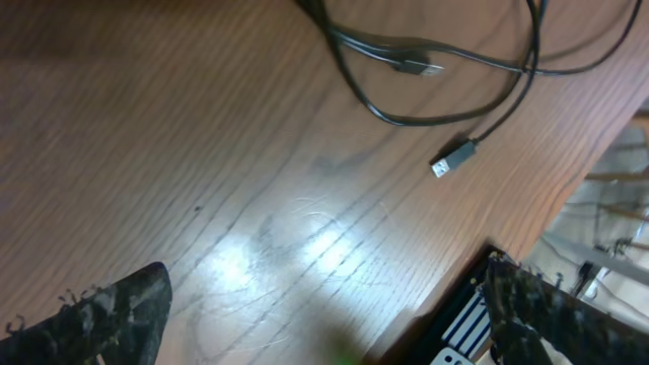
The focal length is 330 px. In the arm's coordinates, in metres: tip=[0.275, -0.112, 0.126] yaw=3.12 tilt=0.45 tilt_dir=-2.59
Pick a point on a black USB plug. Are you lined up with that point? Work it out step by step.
Black USB plug: pixel (458, 150)
Where the gripper would land: (244, 196)
Error right in the image ≈ 0.179 m
Error up in the image ≈ 0.027 m
Image right, in the arm's axes = (cos(yaw), sin(yaw)) = (cos(3.12), sin(3.12)) = (-1.000, 0.022)
Image up, in the arm's axes = (-sin(yaw), cos(yaw)) = (-0.022, -1.000)
Move = error right · image right + error up · image up = 0.179 · (-1.000, 0.022) + 0.027 · (-0.022, -1.000) = (-0.180, -0.023) m
Goal = tip + move = (0.275, -0.112) + (-0.180, -0.023) = (0.095, -0.135) m
Distance to move = √((-0.180)² + (-0.023)²) = 0.181 m
Lined up (within 0.02 m)? 0.181 ≥ 0.02, so no
